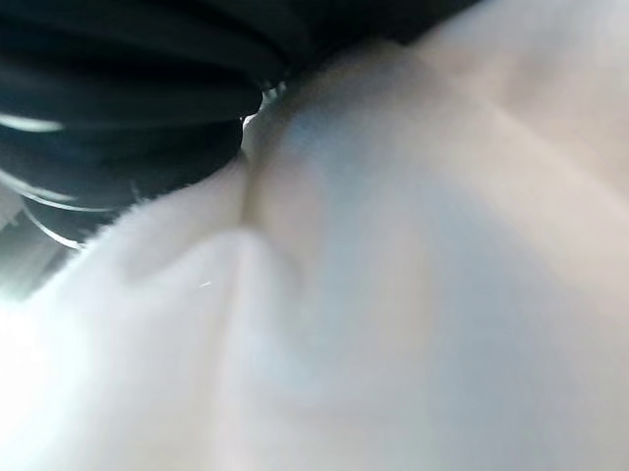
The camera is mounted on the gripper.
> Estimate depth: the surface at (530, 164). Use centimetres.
About 6.4 centimetres
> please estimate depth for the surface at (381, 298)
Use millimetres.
About 63 millimetres
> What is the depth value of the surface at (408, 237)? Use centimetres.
About 6.5 centimetres
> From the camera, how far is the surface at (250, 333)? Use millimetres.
About 62 millimetres
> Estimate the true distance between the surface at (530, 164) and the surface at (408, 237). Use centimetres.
About 2.9 centimetres
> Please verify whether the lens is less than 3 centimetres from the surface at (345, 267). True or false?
False
